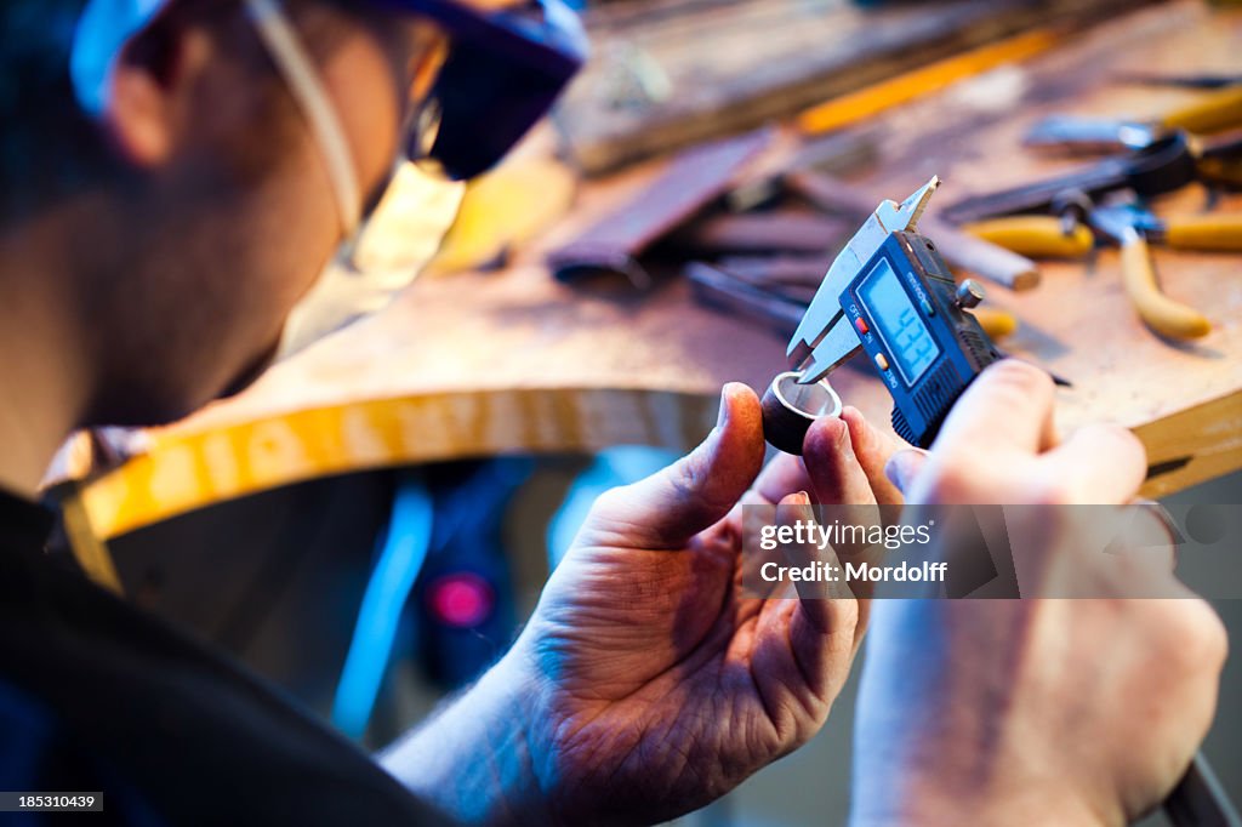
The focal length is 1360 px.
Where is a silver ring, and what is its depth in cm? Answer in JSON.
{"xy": [795, 410], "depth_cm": 35.8}
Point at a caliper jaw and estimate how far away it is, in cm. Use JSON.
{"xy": [847, 264], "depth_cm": 36.1}
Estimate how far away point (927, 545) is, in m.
0.320
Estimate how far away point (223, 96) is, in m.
0.346
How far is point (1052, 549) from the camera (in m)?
0.304
